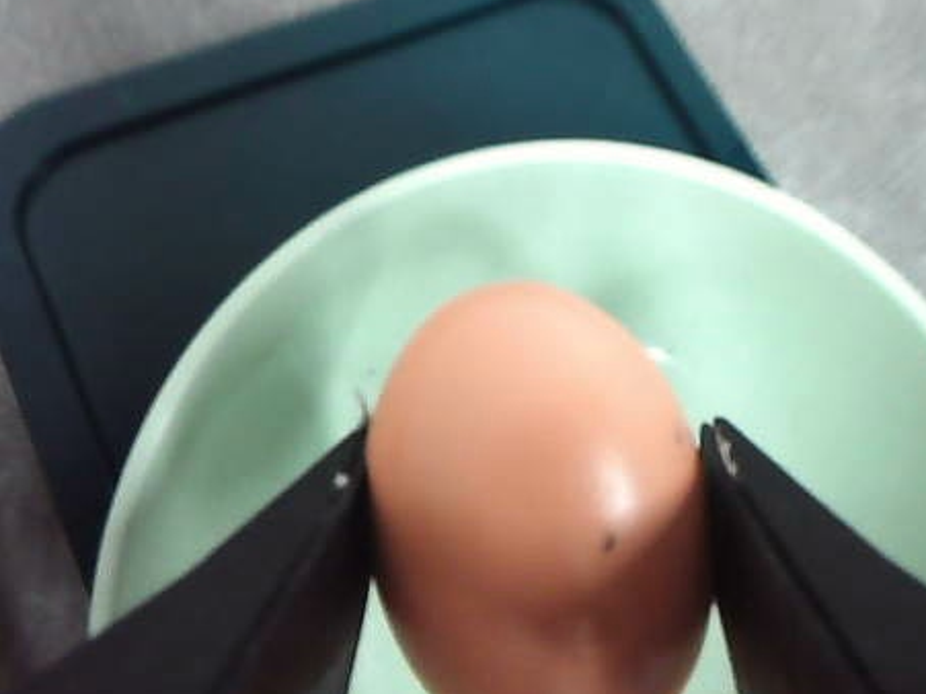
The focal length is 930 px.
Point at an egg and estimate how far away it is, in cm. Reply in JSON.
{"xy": [538, 495], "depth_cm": 9.5}
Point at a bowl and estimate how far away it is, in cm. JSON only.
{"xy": [781, 331], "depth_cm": 16.8}
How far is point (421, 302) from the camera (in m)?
0.162
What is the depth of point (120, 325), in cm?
18.9
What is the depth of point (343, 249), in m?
0.145
